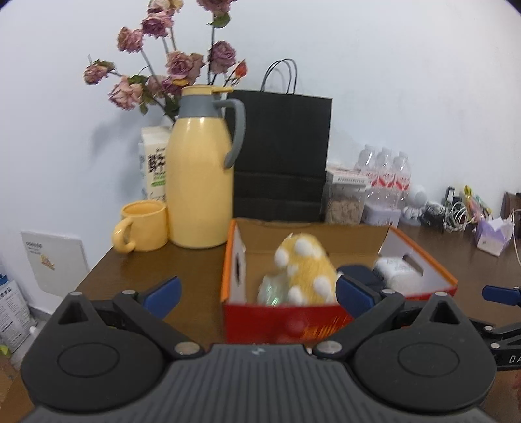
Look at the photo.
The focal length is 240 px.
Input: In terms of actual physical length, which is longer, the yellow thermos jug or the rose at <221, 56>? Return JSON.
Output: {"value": "yellow thermos jug"}
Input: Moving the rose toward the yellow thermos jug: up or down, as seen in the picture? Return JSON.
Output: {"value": "down"}
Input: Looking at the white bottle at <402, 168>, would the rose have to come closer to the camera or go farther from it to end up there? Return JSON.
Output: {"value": "farther"}
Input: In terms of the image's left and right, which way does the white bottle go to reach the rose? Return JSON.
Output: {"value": "left"}
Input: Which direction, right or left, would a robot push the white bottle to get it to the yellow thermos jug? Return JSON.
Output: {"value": "left"}
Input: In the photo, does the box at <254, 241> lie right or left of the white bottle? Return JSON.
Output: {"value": "left"}
